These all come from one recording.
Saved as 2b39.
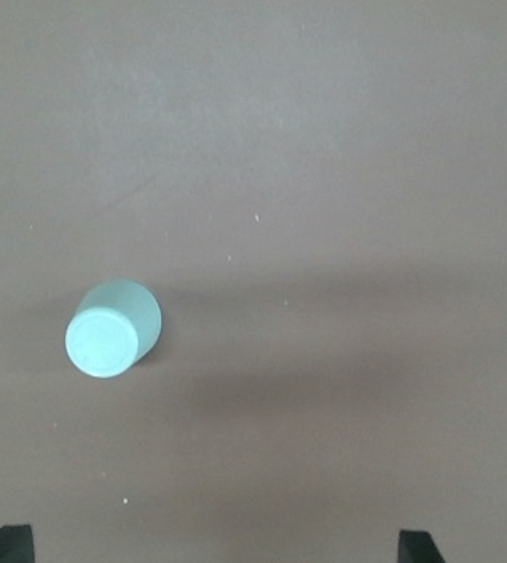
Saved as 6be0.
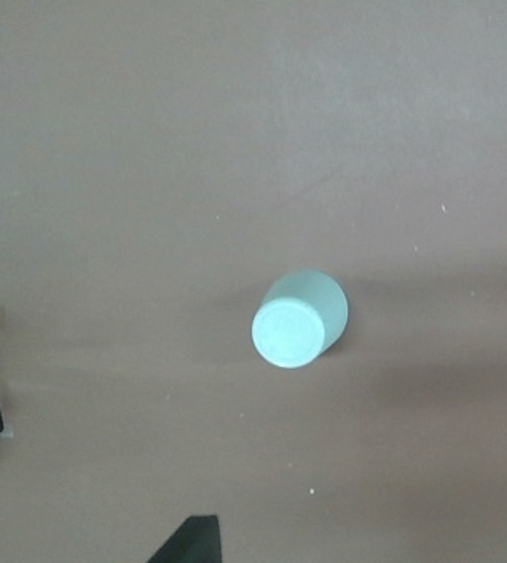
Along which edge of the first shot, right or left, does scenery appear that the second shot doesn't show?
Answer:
Right
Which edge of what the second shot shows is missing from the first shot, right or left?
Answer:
Left
